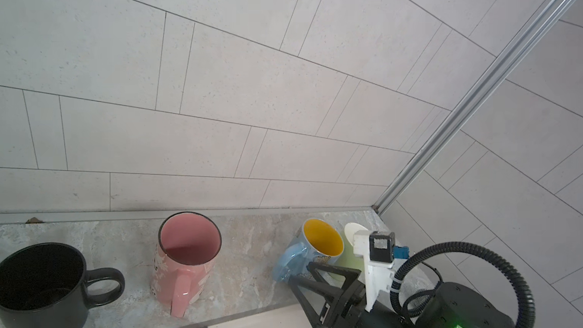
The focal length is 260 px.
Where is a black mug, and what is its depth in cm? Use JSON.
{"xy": [21, 291], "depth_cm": 30.5}
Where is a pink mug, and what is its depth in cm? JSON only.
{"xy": [190, 236], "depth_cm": 39.5}
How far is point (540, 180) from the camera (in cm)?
55.3
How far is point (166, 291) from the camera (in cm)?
35.6
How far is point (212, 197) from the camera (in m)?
0.579
